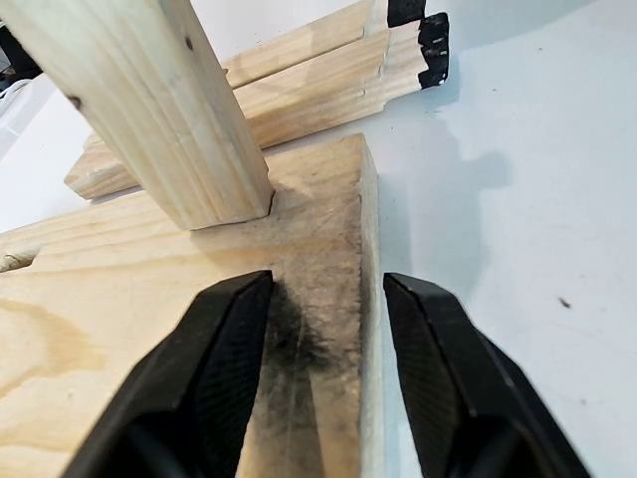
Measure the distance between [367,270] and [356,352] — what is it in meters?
0.029

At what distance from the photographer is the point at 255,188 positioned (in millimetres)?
114

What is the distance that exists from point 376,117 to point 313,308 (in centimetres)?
13.2

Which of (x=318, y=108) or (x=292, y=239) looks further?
(x=318, y=108)

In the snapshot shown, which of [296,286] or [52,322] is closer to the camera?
[296,286]

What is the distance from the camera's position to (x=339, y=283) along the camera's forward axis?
0.094 metres

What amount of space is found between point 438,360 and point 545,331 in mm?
65

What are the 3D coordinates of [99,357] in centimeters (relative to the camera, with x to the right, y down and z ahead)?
(-8.5, 3.6, 11.3)

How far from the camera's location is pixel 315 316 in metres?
0.091

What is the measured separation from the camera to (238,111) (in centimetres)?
10.9

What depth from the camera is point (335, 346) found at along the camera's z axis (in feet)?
0.276

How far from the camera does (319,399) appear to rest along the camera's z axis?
80 millimetres

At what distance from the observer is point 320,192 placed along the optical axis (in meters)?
0.117

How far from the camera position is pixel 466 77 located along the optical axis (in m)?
0.166

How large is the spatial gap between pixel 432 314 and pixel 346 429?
3.6 centimetres

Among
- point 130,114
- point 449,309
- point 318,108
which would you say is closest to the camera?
point 449,309

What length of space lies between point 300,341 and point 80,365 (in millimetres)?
90

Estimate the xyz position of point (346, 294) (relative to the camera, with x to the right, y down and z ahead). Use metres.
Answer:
(0.007, 0.010, 0.091)

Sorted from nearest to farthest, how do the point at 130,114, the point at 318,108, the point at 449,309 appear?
the point at 449,309 < the point at 130,114 < the point at 318,108

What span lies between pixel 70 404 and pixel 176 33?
12.6 cm

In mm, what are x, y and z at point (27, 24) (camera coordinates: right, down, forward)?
(-83, -66, 80)

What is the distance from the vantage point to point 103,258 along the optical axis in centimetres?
14.2
